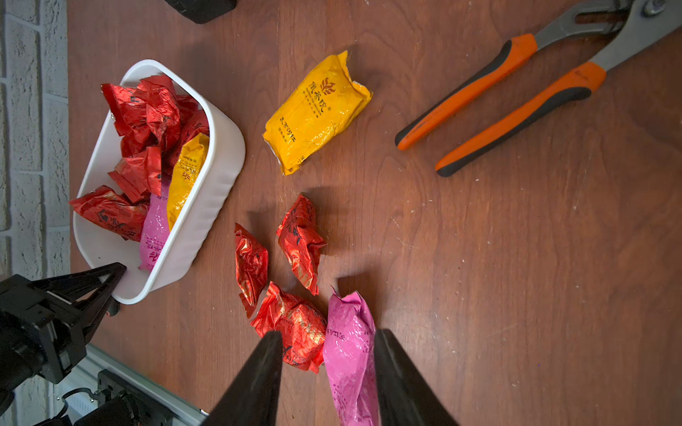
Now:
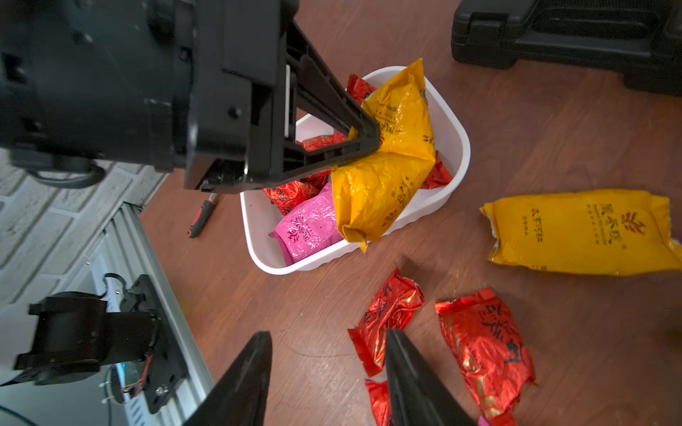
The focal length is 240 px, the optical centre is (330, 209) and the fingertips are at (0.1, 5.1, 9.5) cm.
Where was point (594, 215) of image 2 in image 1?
[308, 97]
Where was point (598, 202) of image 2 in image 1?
[308, 85]
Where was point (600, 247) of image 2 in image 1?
[320, 118]
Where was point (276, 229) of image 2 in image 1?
[143, 261]
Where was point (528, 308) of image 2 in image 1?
[327, 190]
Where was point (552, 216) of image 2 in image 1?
[290, 116]
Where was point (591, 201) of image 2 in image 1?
[304, 87]
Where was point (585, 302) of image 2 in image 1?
[351, 160]
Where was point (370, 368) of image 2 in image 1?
[249, 311]
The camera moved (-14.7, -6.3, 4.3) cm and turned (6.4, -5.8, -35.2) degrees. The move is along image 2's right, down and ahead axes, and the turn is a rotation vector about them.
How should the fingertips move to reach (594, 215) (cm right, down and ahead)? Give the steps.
Match in image 1: (308, 97)
Lens distortion: small
Without the rotation = (308, 97) rotated by (-6.4, 5.8, 35.2) degrees = (390, 140)
Parallax in x = 390 - 594 = -204 px
Pixels from centre = 390 - 330 = 60 px
Depth = (focal length * move right - pixels from centre * move ahead) / parallax = (240 * (-14.7) - 60 * 4.3) / (-204) = (-3528 - 258) / (-204) = -3786 / (-204) = 18.6 cm
Right of the camera ≈ 20.6 cm
Down from the camera ≈ 0.4 cm
Offset = (right, down, depth) - fingertips = (20.6, 0.4, 18.6) - (0.1, 5.1, 9.5) = (20.5, -4.7, 9.1) cm
Would the fingertips close on that exact spot? no
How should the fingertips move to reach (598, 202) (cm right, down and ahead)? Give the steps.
Match in image 1: (308, 85)
Lens distortion: small
Without the rotation = (308, 85) rotated by (-6.4, 5.8, 35.2) degrees = (396, 131)
Parallax in x = 396 - 598 = -202 px
Pixels from centre = 396 - 330 = 66 px
Depth = (focal length * move right - pixels from centre * move ahead) / parallax = (240 * (-14.7) - 66 * 4.3) / (-202) = (-3528 - 283.8) / (-202) = -3811.8 / (-202) = 18.9 cm
Right of the camera = (x - centre x) * depth / focal length = (598 - 330) * 18.9 / 240 = 21.1 cm
Down from the camera = (y - centre y) * depth / focal length = (202 - 209) * 18.9 / 240 = -0.6 cm
Offset = (right, down, depth) - fingertips = (21.1, -0.6, 18.9) - (0.1, 5.1, 9.5) = (21.0, -5.7, 9.4) cm
Would the fingertips close on that exact spot? no
